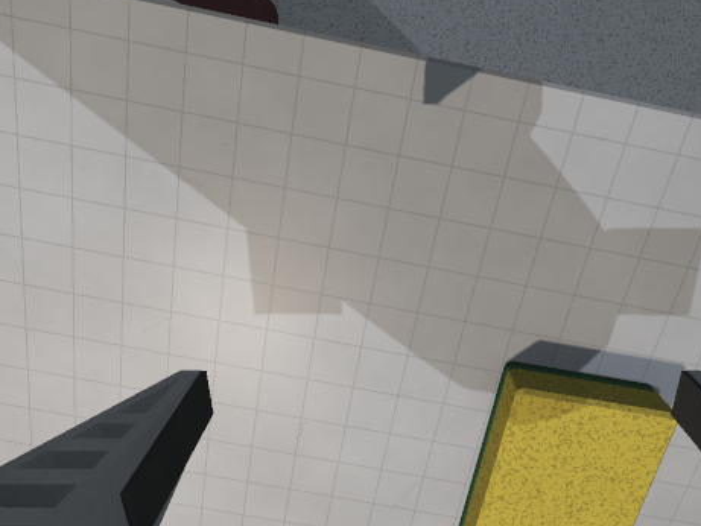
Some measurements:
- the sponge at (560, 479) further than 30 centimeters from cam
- no
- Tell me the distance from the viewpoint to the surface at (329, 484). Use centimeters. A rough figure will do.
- 26 centimeters
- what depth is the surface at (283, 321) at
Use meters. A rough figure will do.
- 0.23 meters
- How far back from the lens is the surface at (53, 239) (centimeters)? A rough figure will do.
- 23 centimeters
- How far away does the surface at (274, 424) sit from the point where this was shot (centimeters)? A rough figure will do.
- 25 centimeters
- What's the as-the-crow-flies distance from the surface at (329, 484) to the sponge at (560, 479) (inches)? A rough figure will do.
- 5 inches
